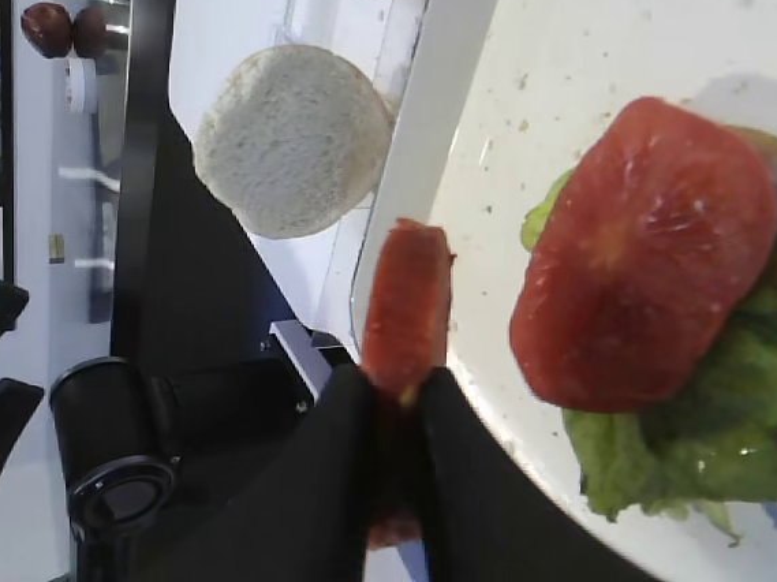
The real-world length of the tomato slice at <657, 239> comes to approximately 0.079 m.
Measured from the camera, the tomato slice at <657, 239> is 0.155 m away.
